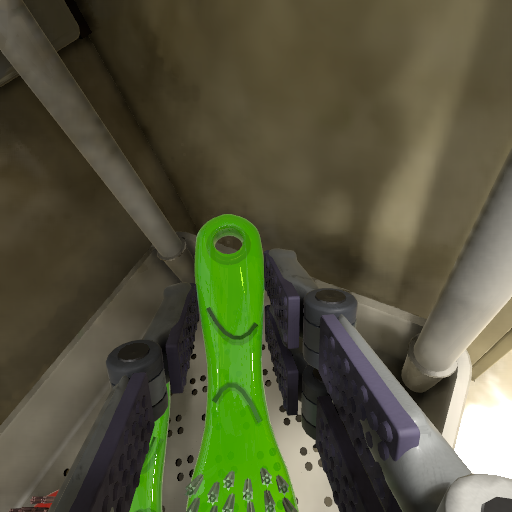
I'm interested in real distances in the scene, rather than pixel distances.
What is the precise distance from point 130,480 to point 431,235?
5.78 inches

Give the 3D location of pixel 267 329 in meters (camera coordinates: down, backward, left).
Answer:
(0.032, -0.142, -0.005)

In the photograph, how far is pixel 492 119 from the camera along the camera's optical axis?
3.91 inches

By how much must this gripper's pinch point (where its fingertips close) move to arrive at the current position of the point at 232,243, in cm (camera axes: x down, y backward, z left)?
(-3.6, -16.9, 1.2)

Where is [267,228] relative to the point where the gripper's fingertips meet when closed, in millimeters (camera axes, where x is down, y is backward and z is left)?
(-45, -108, -18)

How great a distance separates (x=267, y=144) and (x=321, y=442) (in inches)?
5.28

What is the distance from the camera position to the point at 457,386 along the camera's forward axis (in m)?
0.144

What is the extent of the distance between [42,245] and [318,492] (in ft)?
0.700

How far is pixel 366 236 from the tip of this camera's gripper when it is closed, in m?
0.093

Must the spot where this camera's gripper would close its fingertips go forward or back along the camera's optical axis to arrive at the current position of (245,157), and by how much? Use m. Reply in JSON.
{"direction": "forward", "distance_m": 0.058}

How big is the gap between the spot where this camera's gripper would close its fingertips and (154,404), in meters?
0.045

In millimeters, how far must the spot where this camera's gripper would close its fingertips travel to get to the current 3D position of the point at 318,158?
85

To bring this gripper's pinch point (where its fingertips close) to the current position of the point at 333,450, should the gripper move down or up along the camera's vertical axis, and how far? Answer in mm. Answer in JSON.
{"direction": "down", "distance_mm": 23}

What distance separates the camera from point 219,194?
0.238m

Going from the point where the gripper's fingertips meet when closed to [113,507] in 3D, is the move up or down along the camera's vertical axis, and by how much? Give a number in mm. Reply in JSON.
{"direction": "down", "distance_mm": 22}

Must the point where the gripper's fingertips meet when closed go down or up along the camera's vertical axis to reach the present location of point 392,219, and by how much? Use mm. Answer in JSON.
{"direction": "up", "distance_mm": 42}

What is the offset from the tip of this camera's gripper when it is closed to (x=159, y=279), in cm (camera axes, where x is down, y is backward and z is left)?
(-0.7, -11.6, 6.3)

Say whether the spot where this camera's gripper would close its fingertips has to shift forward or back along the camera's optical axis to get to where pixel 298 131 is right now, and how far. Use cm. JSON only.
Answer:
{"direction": "forward", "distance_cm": 2.0}

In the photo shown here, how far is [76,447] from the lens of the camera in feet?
0.676

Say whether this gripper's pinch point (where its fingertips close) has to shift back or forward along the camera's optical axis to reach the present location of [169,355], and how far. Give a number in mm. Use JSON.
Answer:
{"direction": "back", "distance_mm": 31}
